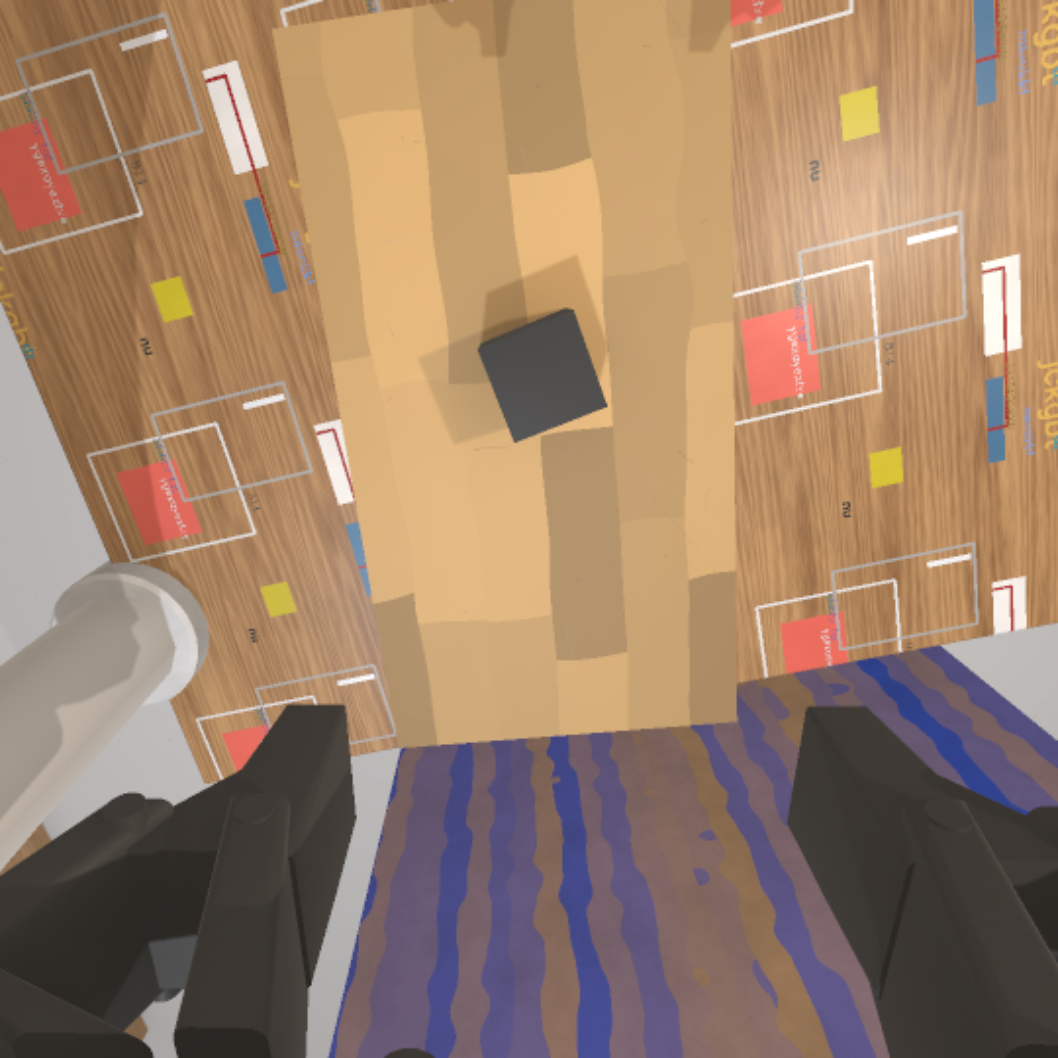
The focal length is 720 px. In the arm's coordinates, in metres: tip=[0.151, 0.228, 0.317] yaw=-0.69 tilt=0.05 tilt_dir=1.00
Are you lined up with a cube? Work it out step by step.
Cube: at (541, 375)
Where the gripper would land: (524, 421)
Gap right in the picture ≈ 0.007 m
Gap up in the picture ≈ 0.031 m
Picture right, in the arm's axes = (cos(yaw), sin(yaw)) = (cos(-0.69), sin(-0.69)) = (0.771, -0.637)
Picture up, in the arm's axes = (-sin(yaw), cos(yaw)) = (0.637, 0.771)
Move = gap right × picture right + gap up × picture up = 0.007 × (0.771, -0.637) + 0.031 × (0.637, 0.771) = (0.025, 0.019) m
Goal = tip + move = (0.151, 0.228) + (0.025, 0.019) = (0.176, 0.247) m
Length of the move = √(0.025² + 0.019²) = 0.031 m
Lined up (within 0.02 m)? 0.031 ≥ 0.02, so no
